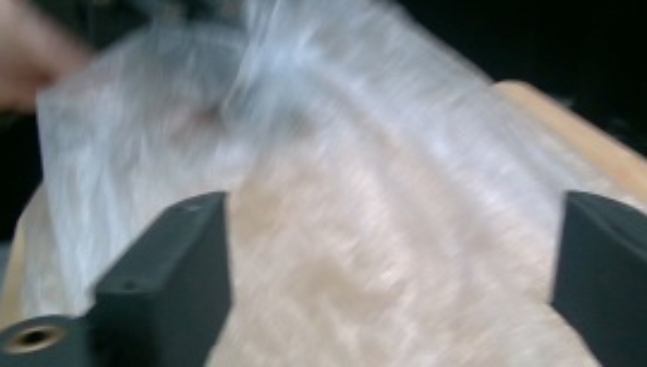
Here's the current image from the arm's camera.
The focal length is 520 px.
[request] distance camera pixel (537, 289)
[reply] roughly 0.380 meters
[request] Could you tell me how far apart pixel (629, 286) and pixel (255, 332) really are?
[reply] roughly 0.335 meters
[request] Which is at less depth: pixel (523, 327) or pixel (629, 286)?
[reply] pixel (629, 286)
